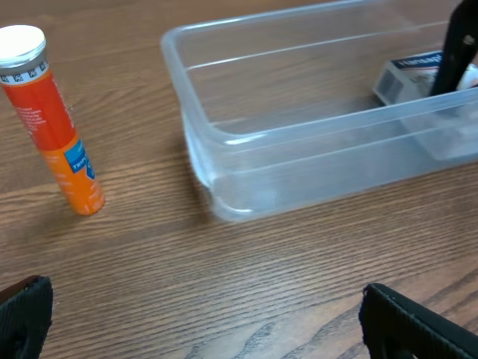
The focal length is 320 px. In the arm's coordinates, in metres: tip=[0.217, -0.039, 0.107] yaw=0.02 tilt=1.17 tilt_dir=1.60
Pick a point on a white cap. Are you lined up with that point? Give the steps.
White cap: at (10, 45)
Where the gripper would land if lowered vertically: below the picture
Error right in the picture ~ -0.097 m
Error up in the picture ~ 0.118 m
Picture right, in the arm's axes = (cos(yaw), sin(yaw)) = (cos(0.02), sin(0.02)) = (1.000, 0.020)
Picture up, in the arm's axes = (-sin(yaw), cos(yaw)) = (-0.020, 1.000)
Move = error right * picture right + error up * picture up = -0.097 * (1.000, 0.020) + 0.118 * (-0.020, 1.000) = (-0.099, 0.116) m
Goal = tip + move = (0.217, -0.039) + (-0.099, 0.116) = (0.118, 0.077) m
Distance to move = sqrt((-0.099)**2 + 0.116**2) = 0.153 m
Lined up (within 0.02 m)? 0.153 >= 0.02, so no
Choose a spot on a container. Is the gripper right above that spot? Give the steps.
Container: at (298, 141)
Where the gripper would land if lowered vertically: below the picture
Error right in the picture ~ 0.052 m
Error up in the picture ~ 0.101 m
Picture right, in the arm's axes = (cos(yaw), sin(yaw)) = (cos(0.02), sin(0.02)) = (1.000, 0.020)
Picture up, in the arm's axes = (-sin(yaw), cos(yaw)) = (-0.020, 1.000)
Move = error right * picture right + error up * picture up = 0.052 * (1.000, 0.020) + 0.101 * (-0.020, 1.000) = (0.050, 0.102) m
Goal = tip + move = (0.217, -0.039) + (0.050, 0.102) = (0.267, 0.063) m
Distance to move = sqrt(0.050**2 + 0.102**2) = 0.114 m
Lined up (within 0.02 m)? 0.114 >= 0.02, so no
